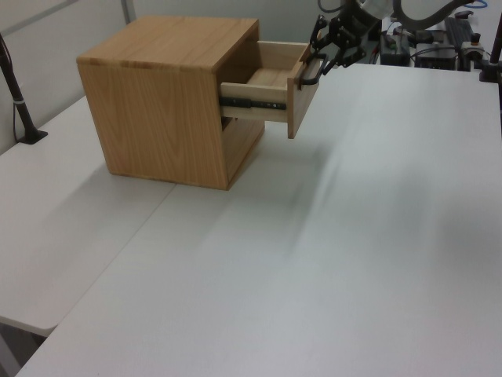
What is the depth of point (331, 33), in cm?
106.3
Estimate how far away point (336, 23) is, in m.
1.046
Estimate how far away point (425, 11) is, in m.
0.851
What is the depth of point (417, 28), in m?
0.889
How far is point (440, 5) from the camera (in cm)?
84.1
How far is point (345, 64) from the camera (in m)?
1.106
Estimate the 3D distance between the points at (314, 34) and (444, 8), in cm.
30.2
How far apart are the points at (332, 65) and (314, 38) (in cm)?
7.8
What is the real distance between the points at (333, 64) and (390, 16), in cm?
15.7
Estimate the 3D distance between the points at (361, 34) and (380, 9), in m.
0.071
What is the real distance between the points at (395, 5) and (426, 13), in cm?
6.3
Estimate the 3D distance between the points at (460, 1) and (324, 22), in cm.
30.5
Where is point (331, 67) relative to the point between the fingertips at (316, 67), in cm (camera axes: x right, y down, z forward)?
3.3, 0.6, -1.7
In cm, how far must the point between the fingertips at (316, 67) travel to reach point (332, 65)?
4.0
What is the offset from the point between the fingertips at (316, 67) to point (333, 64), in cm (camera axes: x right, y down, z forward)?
3.7, -0.1, -2.4
